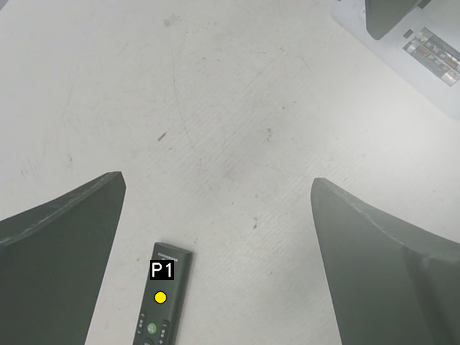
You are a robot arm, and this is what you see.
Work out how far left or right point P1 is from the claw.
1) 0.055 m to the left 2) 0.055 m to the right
1
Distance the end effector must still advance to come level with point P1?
0.007 m
